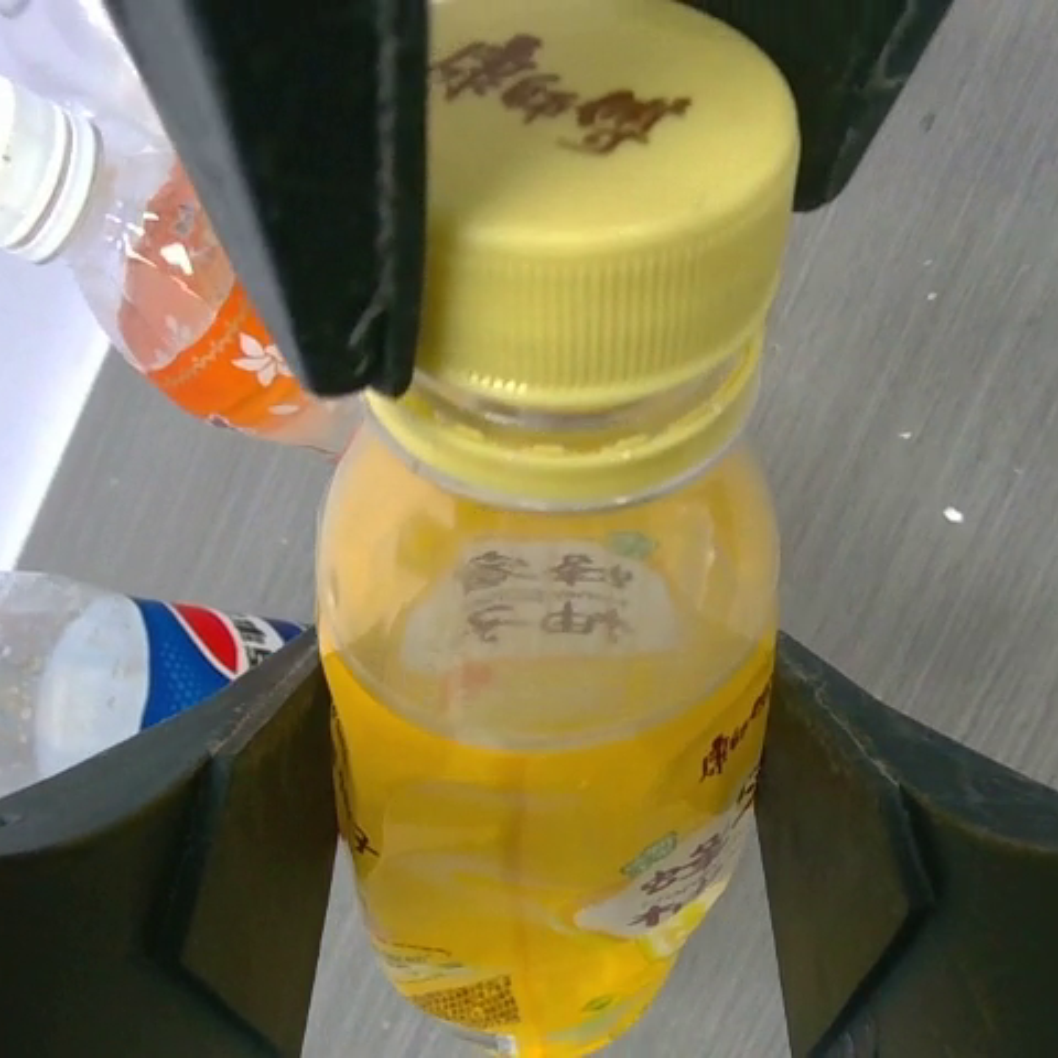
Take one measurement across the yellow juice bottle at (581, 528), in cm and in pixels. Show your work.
True size ≈ 4.7 cm
Endpoints: (322, 517), (777, 537)
Size in pixels = √((777 − 322)² + (537 − 517)²) = 455 px
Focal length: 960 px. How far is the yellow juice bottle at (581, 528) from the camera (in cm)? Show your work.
Depth = focal length × true size / size in pixels = 960 × 4.7 / 455 = 9.9 cm
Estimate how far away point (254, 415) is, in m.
0.220
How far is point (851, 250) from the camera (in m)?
0.312
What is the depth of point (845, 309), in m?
0.309
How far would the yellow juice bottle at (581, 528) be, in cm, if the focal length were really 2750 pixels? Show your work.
Depth = focal length × true size / size in pixels = 2750 × 4.7 / 455 = 28.4 cm
